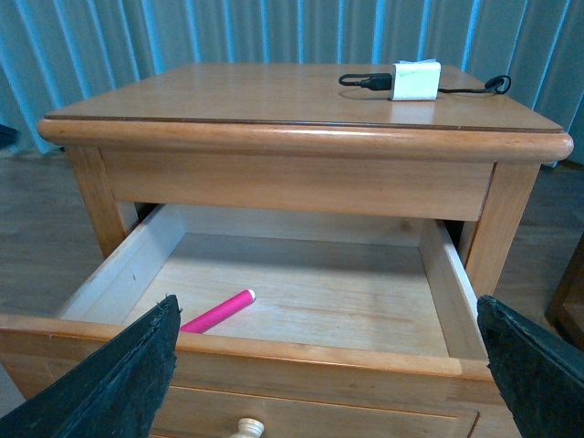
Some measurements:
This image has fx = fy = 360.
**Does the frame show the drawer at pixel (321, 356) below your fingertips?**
Yes.

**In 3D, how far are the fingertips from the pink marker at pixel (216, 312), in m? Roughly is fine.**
0.31 m.

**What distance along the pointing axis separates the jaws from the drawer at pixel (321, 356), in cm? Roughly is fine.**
7 cm.

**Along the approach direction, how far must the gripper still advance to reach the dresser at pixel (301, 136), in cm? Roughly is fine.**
23 cm.

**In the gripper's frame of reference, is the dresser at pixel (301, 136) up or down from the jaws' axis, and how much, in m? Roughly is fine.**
0.02 m down.

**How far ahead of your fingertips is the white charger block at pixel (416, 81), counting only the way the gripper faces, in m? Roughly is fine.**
0.31 m.

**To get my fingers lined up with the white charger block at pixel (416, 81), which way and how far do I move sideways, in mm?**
115 mm to the right.

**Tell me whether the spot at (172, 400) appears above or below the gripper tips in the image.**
Below.

